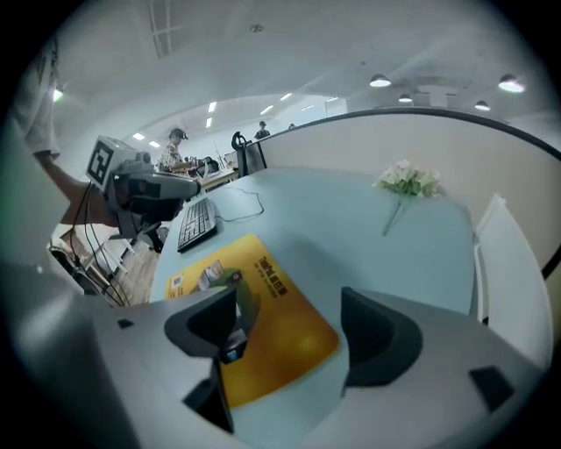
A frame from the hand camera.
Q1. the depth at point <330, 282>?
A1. Looks like 18.0 centimeters.

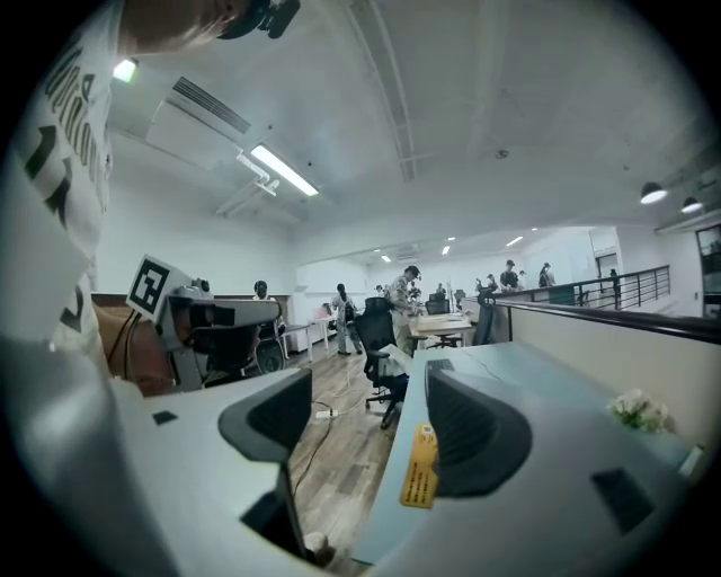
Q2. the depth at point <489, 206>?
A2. Looks like 255.5 centimeters.

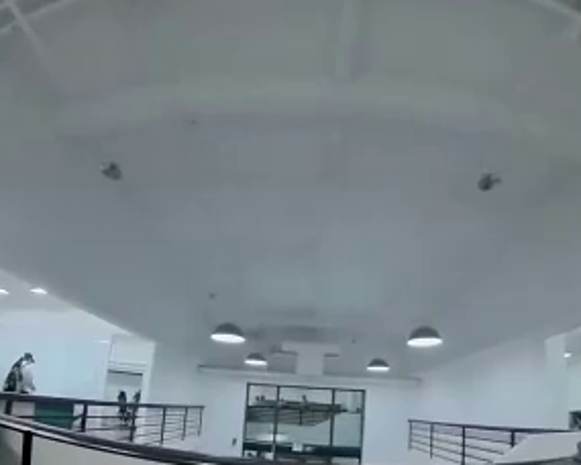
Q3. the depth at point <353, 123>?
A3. Looks like 289.6 centimeters.

